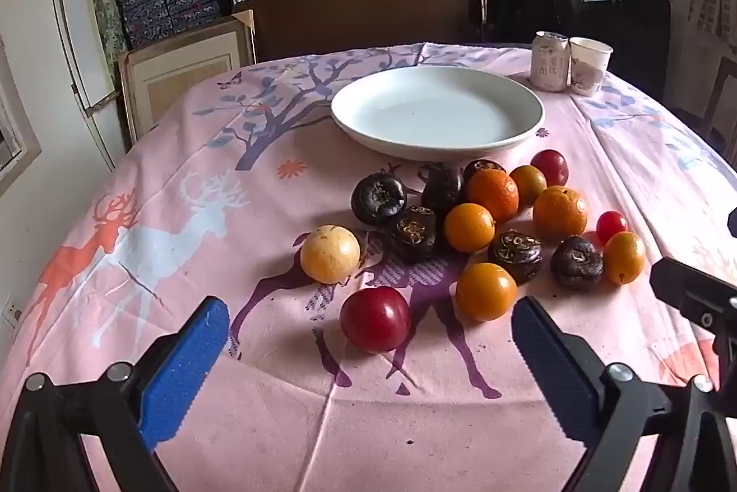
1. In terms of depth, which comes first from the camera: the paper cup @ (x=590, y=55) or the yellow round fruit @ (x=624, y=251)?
yellow round fruit
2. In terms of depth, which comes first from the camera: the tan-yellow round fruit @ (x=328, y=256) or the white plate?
tan-yellow round fruit
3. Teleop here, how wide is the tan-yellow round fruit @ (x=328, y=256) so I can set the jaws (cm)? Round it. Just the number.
4
